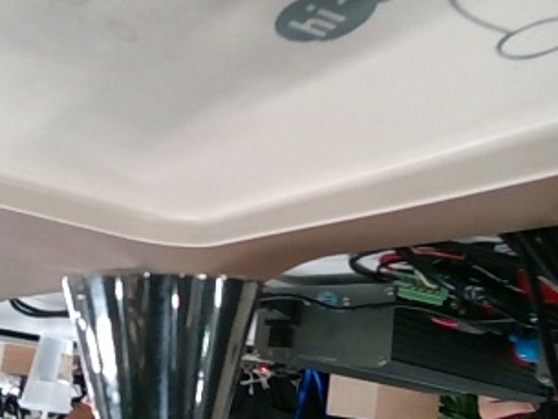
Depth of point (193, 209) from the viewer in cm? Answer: 32.0 centimetres.
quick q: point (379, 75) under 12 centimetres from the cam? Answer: Nope.
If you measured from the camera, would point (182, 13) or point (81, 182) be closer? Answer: Point (182, 13).
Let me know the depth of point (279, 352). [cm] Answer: 51.4 centimetres.
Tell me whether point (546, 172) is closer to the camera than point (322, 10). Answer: Nope.
